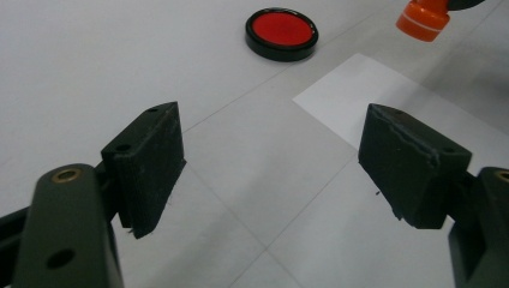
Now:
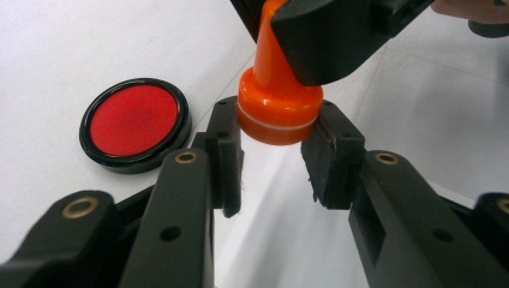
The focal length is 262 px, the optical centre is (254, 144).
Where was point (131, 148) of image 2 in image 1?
[281, 42]
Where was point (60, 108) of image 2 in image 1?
[224, 15]
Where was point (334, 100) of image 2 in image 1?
[416, 61]
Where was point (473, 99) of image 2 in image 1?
out of view
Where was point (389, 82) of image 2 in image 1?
[459, 63]
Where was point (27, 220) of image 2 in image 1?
[204, 64]
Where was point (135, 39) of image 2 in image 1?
out of view
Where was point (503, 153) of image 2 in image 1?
out of view
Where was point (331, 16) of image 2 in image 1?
out of view
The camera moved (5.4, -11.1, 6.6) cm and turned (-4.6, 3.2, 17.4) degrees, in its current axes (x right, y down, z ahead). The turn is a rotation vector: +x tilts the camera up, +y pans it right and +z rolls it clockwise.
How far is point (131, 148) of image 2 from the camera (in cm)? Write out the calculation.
Match in image 1: (281, 42)
Lens distortion: small
With the camera's turn undone = (281, 42) rotated by (4.6, -3.2, -17.4) degrees = (231, 16)
Shift in y = 16 - 148 = -132 px
Pixels from centre = 16 - 144 = -128 px
Depth = (focal length * move down - pixels from centre * move ahead) / shift = (262 * (-11.1) - (-128) * 6.6) / (-132) = (-2908.2 - (-844.8)) / (-132) = -2063.4 / (-132) = 15.6 cm
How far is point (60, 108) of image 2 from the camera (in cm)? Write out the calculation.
Match in image 1: (224, 15)
Lens distortion: small
With the camera's turn undone = (224, 15) rotated by (4.6, -3.2, -17.4) degrees = (165, 5)
Shift in x = 165 - 60 = 105 px
Pixels from centre = 165 - 254 = -89 px
Depth = (focal length * move right - pixels from centre * move ahead) / shift = (262 * 5.4 - (-89) * 6.6) / 105 = (1414.8 - (-587.4)) / 105 = 2002.2 / 105 = 19.1 cm
